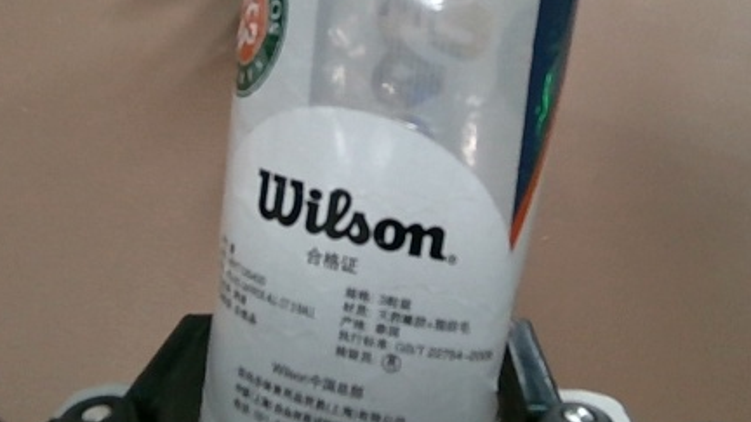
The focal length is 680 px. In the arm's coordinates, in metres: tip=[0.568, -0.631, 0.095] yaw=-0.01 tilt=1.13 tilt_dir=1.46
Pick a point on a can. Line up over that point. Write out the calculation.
Can: pixel (393, 146)
Where the gripper would land: (356, 373)
Gap right in the picture ≈ -0.006 m (as if seen from straight overhead; perspective puts the point's pixel right of the landing spot)
Gap up in the picture ≈ -0.017 m (as if seen from straight overhead; perspective puts the point's pixel above the landing spot)
Picture right, in the arm's axes = (cos(yaw), sin(yaw)) = (cos(-0.01), sin(-0.01)) = (1.000, -0.010)
Picture up, in the arm's axes = (-sin(yaw), cos(yaw)) = (0.010, 1.000)
Move = gap right · picture right + gap up · picture up = -0.006 · (1.000, -0.010) + (-0.017) · (0.010, 1.000) = (-0.006, -0.017) m
Goal = tip + move = (0.568, -0.631) + (-0.006, -0.017) = (0.562, -0.648) m
Distance to move = √((-0.006)² + (-0.017)²) = 0.018 m
Lined up already (within 0.02 m)? 0.018 < 0.02, so yes
